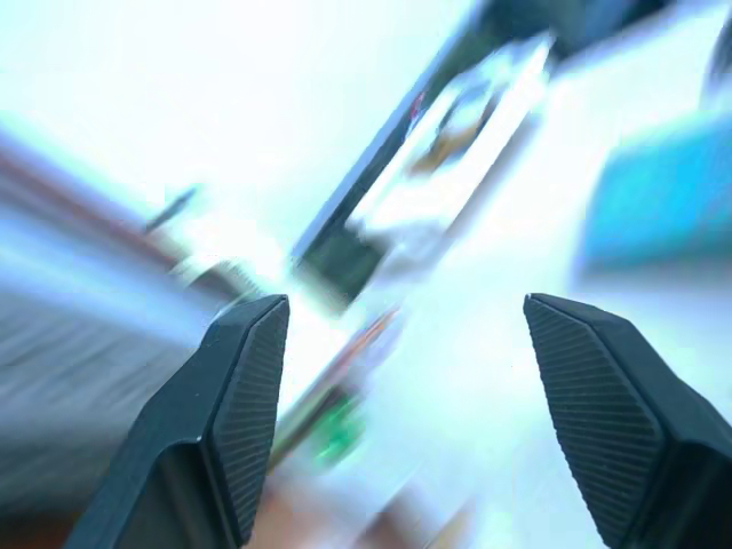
(1) Farther one, the spot at x=349, y=403 or the spot at x=646, y=427?
Solution: the spot at x=349, y=403
(2) Guess how far the spot at x=350, y=444 is from the lens.
Solution: 54.7 cm
(3) Give me the depth of the spot at x=212, y=359.
Solution: 7.3 cm
(4) What's the distance to the spot at x=598, y=422 from the camera position?
Solution: 7.5 cm
